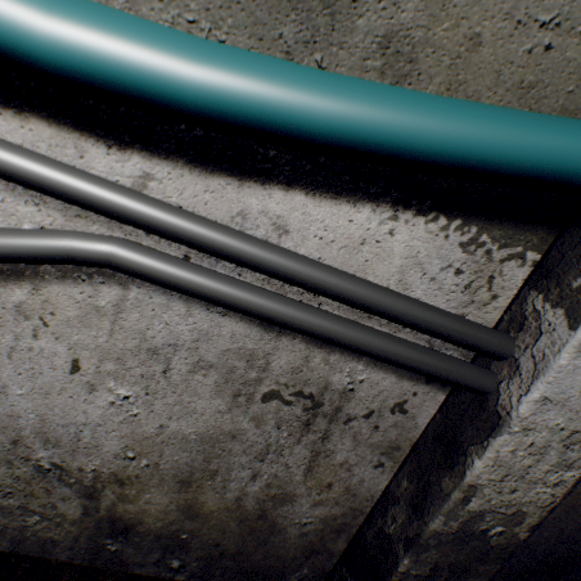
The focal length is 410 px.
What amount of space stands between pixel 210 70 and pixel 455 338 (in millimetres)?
708

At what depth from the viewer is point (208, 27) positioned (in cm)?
73

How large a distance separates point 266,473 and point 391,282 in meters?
0.66

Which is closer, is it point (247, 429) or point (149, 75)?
point (149, 75)

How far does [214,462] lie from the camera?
3.74 feet

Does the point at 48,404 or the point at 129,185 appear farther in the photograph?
the point at 48,404

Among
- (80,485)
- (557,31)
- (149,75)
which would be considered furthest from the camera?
(80,485)

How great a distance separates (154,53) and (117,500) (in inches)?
44.6

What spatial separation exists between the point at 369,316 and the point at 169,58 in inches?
25.9

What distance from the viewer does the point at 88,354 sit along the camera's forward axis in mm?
989

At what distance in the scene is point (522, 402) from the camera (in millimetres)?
841

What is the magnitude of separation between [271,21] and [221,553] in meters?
1.42

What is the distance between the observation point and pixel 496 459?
0.89m

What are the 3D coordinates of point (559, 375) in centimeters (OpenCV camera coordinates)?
(55, 17, 81)

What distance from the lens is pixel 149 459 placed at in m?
1.12

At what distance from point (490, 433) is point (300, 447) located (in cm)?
50

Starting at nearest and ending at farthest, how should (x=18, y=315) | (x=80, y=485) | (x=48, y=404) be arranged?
(x=18, y=315), (x=48, y=404), (x=80, y=485)

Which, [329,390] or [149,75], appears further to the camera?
[329,390]

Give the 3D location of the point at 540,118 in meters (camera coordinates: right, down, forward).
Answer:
(0.43, -0.29, 0.69)

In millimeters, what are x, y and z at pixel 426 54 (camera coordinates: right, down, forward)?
(251, -433, 751)

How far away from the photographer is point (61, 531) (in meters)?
1.21

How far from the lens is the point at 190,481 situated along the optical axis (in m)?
1.16

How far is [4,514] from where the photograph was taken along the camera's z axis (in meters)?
1.17
